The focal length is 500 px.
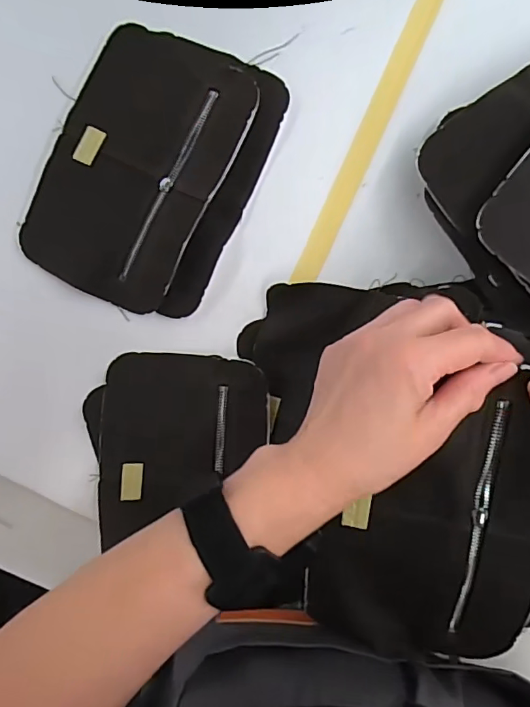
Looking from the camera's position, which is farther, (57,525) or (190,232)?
(57,525)

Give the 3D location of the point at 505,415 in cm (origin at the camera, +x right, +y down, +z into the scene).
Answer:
(13.0, 3.4, 26.8)

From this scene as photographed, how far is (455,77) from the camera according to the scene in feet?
1.162

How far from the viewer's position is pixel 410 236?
360mm

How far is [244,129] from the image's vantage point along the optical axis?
36.2cm

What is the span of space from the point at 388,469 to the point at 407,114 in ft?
0.855

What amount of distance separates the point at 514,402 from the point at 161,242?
10.11 inches

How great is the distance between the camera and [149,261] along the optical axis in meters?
0.371

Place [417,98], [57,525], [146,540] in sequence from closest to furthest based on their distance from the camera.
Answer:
[146,540] → [417,98] → [57,525]

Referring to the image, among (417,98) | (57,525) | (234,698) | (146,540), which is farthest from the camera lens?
(57,525)

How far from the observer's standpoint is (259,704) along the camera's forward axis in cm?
28.5

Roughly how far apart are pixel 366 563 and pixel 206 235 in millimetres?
247

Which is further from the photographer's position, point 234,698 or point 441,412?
point 234,698

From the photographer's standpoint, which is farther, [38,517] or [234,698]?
[38,517]

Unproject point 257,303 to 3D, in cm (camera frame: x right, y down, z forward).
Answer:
(-0.6, -3.8, 37.6)

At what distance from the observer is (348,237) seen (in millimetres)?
365

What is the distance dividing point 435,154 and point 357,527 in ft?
0.781

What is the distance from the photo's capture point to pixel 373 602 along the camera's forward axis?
0.311 m

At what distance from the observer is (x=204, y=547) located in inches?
8.97

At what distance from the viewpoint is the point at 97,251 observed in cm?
37.8

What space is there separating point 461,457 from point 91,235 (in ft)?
0.982

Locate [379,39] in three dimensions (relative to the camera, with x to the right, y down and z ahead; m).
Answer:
(0.083, -0.227, 0.358)

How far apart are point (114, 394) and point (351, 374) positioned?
0.212 m
